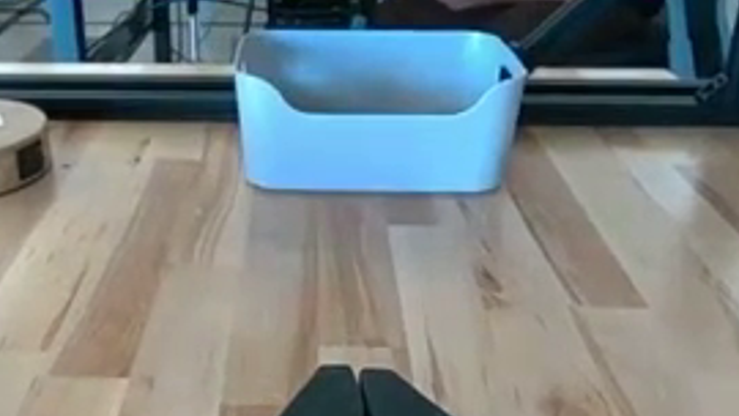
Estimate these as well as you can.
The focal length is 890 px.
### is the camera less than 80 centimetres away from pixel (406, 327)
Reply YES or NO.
YES.

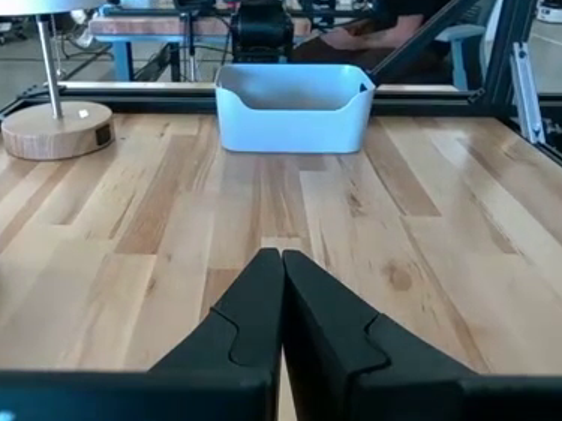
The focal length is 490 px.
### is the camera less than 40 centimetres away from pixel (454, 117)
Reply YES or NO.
NO.

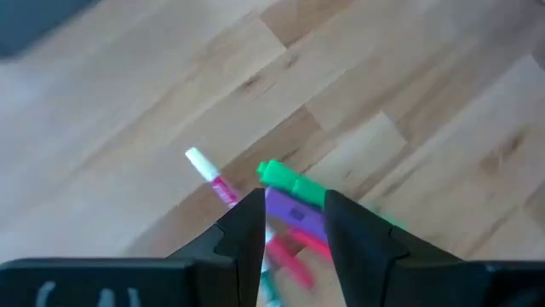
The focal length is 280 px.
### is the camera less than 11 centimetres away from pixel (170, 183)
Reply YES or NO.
NO.

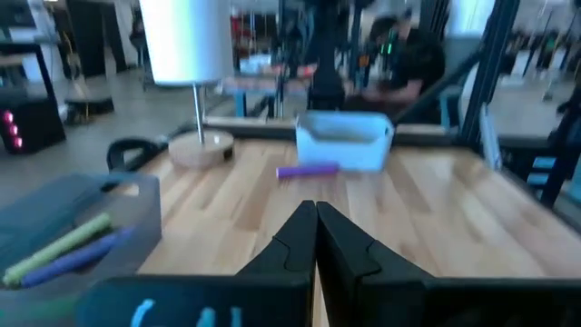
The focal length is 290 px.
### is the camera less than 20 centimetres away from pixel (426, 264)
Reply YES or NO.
NO.

